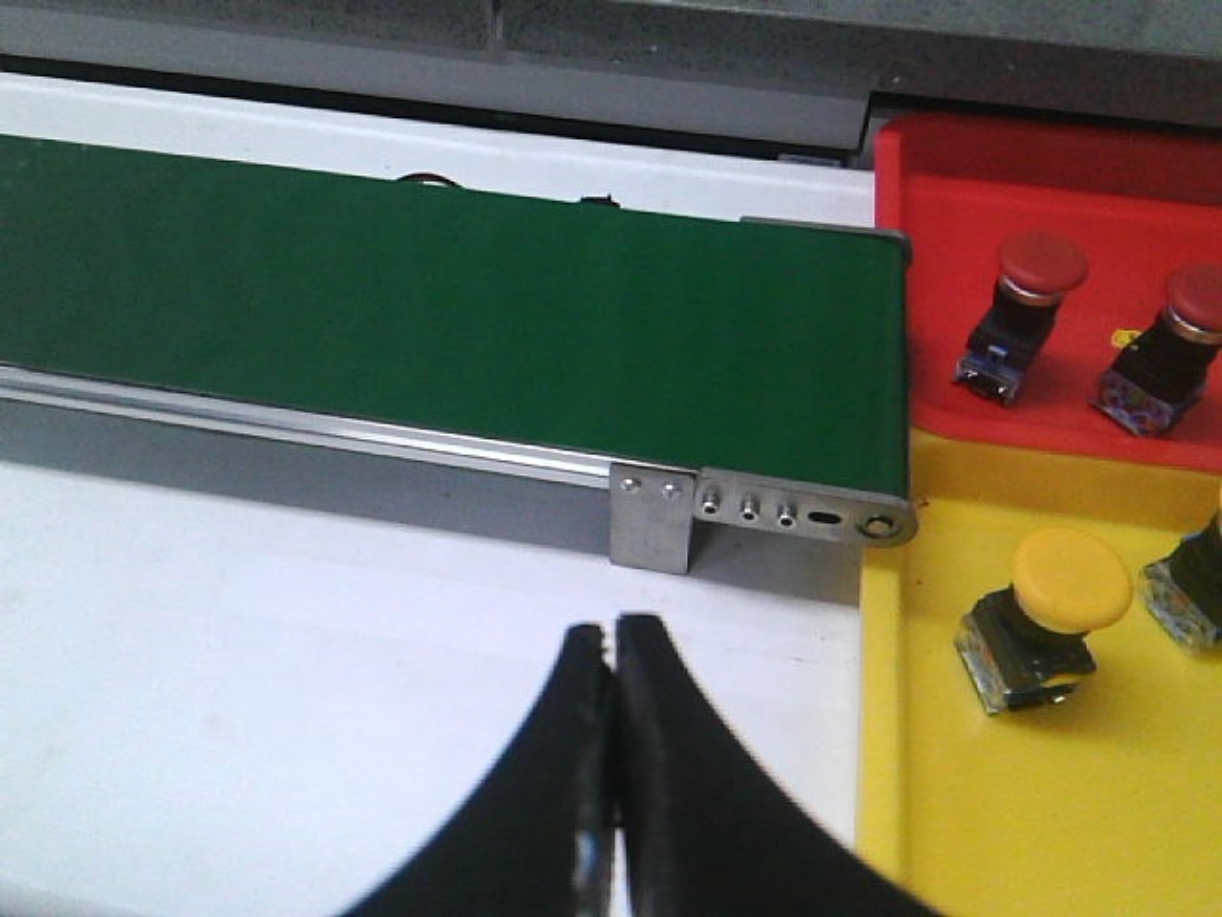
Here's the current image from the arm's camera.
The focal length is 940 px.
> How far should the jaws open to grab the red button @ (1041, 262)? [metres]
0.036 meters
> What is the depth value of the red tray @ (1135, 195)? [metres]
0.560 meters
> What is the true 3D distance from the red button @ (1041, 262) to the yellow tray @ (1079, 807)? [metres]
0.220 meters
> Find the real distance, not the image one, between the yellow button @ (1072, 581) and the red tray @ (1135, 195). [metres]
0.353 meters
